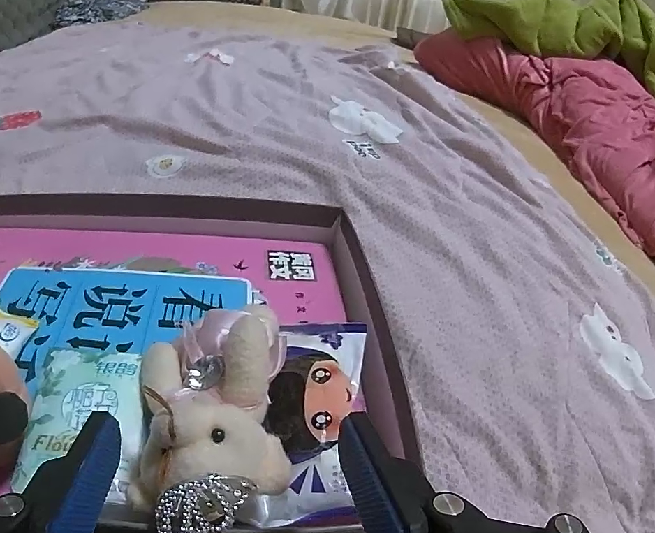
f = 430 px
- how far away is the point at 408,347 from the camera in this shot
- 9.9 in
- how far away is the point at 424,390 from the camera in this shot
- 9.0 in
- how far away is the point at 430,310 from the camera in this shot
- 11.1 in
- how far away is the point at 399,202 from the camera in this shot
- 14.4 in
- how far away is the point at 332,101 from the camera in this shot
- 21.3 in
- how far away is the point at 48,67 from the camera in this shot
- 20.8 in
- how far away is the point at 424,390 from the point at 408,347
- 1.2 in
